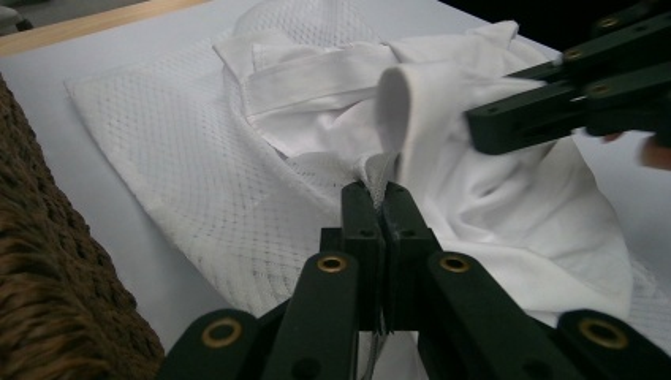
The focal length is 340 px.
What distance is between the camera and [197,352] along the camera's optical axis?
0.171 ft

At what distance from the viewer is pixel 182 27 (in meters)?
0.346

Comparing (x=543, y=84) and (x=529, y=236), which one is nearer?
(x=543, y=84)

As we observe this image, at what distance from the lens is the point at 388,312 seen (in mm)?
79

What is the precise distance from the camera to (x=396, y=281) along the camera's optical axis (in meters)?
0.077

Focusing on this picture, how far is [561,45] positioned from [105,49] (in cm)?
50.1

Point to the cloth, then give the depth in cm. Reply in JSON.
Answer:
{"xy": [301, 119], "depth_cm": 20.9}

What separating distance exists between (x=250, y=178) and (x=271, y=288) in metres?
0.079

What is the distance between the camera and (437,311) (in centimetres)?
6.4

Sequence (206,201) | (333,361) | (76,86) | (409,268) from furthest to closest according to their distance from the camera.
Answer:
(76,86), (206,201), (409,268), (333,361)

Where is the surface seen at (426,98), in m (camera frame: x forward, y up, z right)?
(0.126, 0.034, 0.033)

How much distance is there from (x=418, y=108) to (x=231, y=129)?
17.0 cm

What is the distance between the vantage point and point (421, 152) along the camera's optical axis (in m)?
0.129

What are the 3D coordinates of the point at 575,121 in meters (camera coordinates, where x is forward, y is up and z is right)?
(0.121, 0.025, 0.085)

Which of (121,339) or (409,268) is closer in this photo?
(409,268)

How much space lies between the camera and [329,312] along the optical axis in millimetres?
58

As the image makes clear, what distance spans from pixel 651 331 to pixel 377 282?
191 mm

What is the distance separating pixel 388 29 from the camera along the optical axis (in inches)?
14.71
